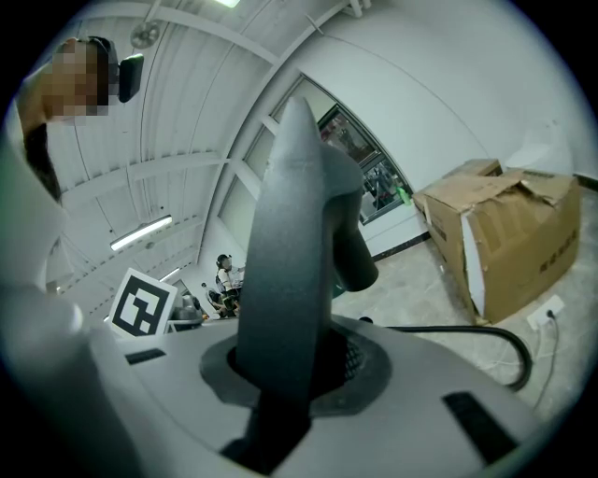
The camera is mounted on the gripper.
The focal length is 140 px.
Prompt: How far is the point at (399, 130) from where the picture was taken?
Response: 97.6 cm

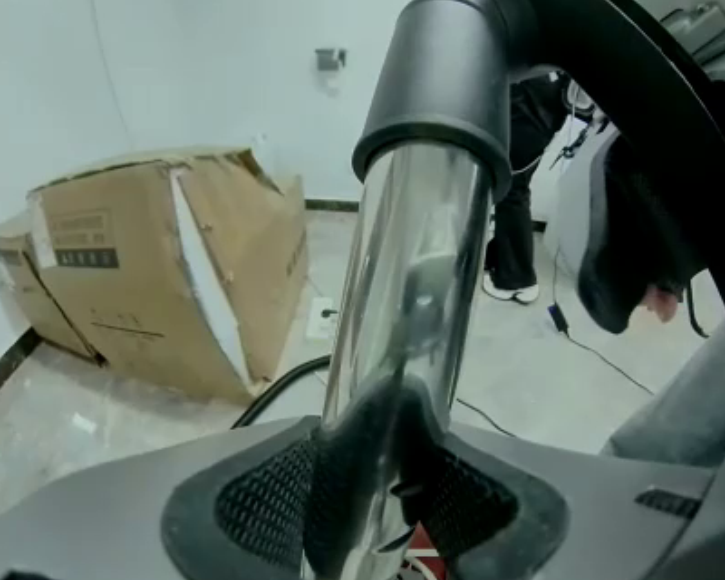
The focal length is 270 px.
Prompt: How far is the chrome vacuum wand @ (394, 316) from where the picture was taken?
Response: 8.5 cm

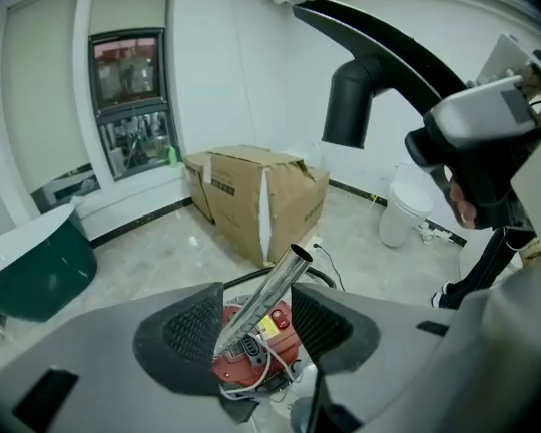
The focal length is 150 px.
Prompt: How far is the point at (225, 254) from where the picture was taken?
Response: 105.4 cm

